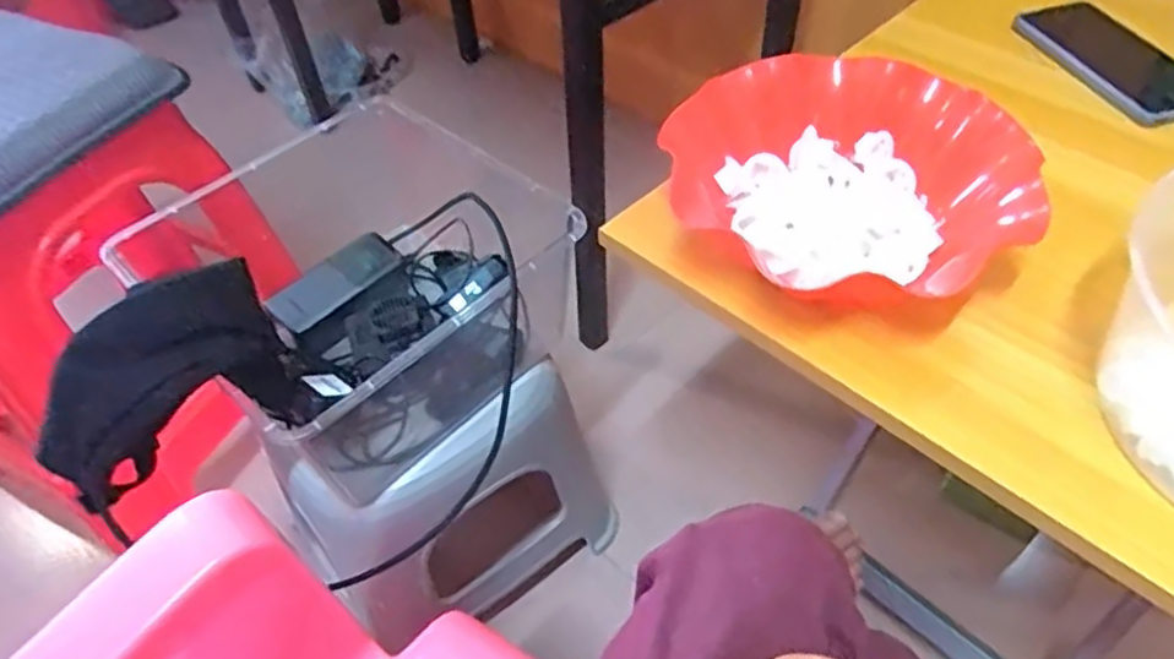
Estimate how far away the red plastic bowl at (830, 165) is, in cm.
53.7
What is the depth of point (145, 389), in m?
0.52
